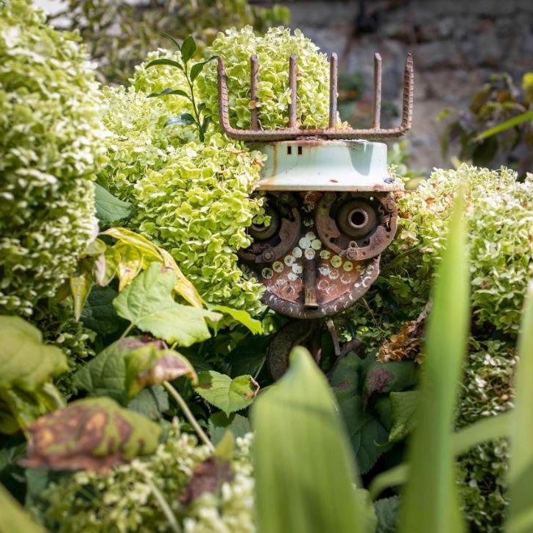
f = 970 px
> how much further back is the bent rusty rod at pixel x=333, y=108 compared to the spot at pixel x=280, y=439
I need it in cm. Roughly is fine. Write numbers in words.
Thirty-seven centimetres
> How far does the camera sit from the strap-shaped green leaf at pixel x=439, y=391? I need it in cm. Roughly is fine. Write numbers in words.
Eighty-two centimetres
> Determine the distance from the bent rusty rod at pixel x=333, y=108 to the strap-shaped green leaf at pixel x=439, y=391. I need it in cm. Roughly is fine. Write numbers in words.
Forty-eight centimetres
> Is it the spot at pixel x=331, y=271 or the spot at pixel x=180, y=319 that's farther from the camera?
The spot at pixel x=331, y=271
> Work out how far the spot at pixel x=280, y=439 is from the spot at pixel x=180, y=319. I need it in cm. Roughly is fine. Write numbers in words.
Twenty-five centimetres
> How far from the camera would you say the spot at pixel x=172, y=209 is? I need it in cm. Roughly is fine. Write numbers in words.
One hundred sixteen centimetres
